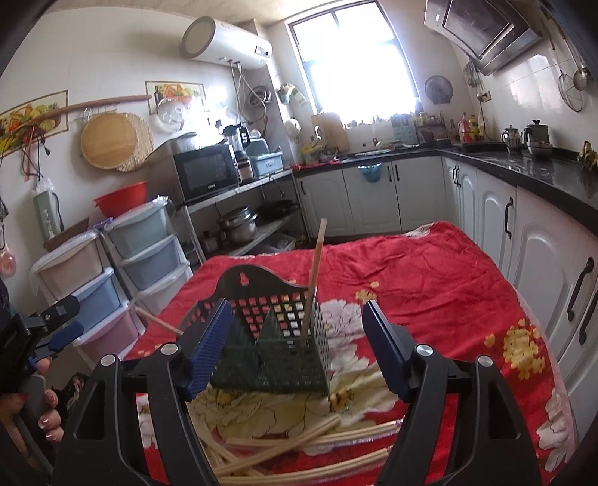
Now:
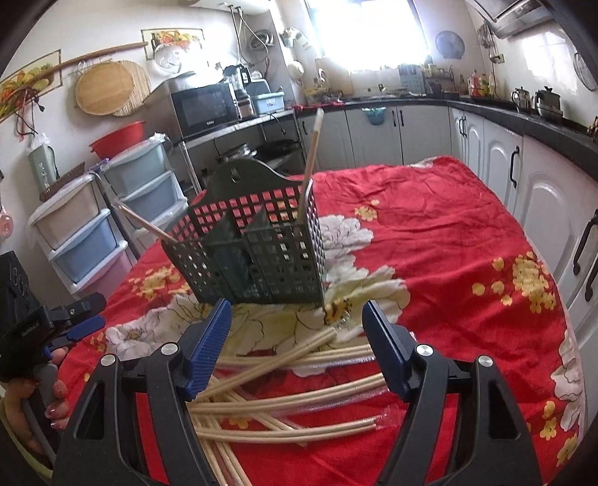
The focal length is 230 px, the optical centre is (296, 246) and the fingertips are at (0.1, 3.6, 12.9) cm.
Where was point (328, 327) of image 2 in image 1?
[333, 414]
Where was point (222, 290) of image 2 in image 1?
[235, 380]
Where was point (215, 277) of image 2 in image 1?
[228, 369]
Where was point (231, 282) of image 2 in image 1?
[244, 375]
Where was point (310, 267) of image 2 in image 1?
[315, 367]
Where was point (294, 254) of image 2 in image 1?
[302, 359]
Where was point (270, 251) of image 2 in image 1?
[280, 356]
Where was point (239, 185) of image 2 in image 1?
[247, 288]
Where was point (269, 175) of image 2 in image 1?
[276, 282]
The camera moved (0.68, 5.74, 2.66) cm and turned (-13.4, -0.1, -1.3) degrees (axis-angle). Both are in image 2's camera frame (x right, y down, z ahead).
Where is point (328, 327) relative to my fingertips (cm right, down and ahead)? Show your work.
Match in image 1: (333, 414)
Lens distortion: too large to triangulate
Depth ~ 22.5 cm
Right of the camera ~ 3.2 cm
Down from the camera ~ 8.3 cm
Offset = (right, down, depth) - fingertips = (3.2, 8.3, 22.5) - (0.1, 3.6, 12.9) = (3.1, 4.7, 9.6) cm
Between the fingers? no
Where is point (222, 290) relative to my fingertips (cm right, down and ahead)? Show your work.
Match in image 1: (235, 380)
Lens distortion: too large to triangulate
Depth ~ 26.7 cm
Right of the camera ~ -9.1 cm
Down from the camera ~ 5.4 cm
Offset = (right, down, depth) - fingertips = (-9.1, 5.4, 26.7) - (0.1, 3.6, 12.9) = (-9.2, 1.8, 13.8) cm
Between the fingers? no
